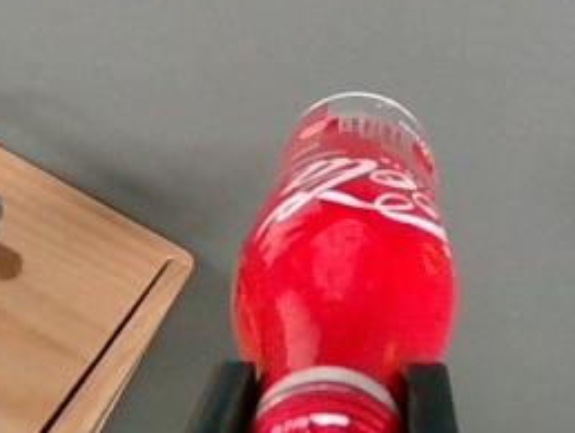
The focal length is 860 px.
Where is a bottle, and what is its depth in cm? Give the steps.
Location: (342, 300)
Opposite edges: (239, 348), (442, 348)
Size in the image = 442 - 239 = 203 px
Actual size ≈ 4.0 cm
Distance from the camera = focal length · actual size / size in the image = 860 · 4.0 / 203 = 16.9 cm
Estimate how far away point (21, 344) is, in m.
0.399
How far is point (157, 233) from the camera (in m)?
0.580
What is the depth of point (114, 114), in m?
0.563
